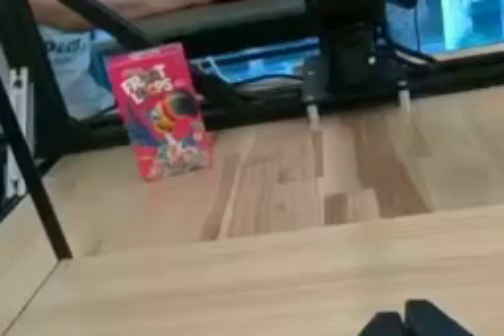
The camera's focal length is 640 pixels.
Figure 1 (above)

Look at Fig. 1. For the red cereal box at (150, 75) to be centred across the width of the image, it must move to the right.
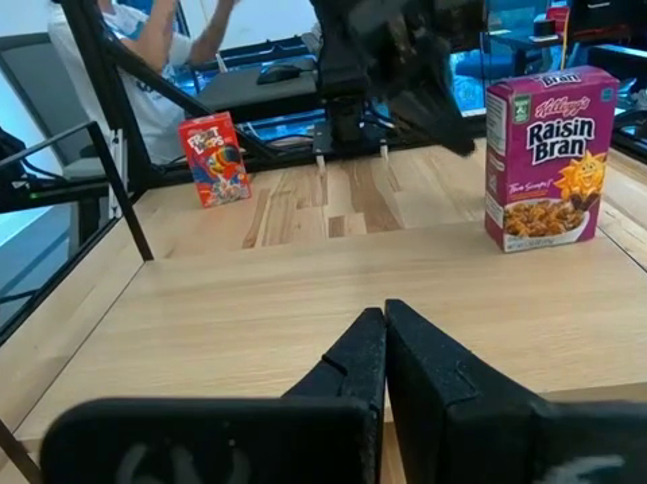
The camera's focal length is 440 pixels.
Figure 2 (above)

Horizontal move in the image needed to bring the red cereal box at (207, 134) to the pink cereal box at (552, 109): right.
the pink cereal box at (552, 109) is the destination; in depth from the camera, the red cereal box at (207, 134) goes closer
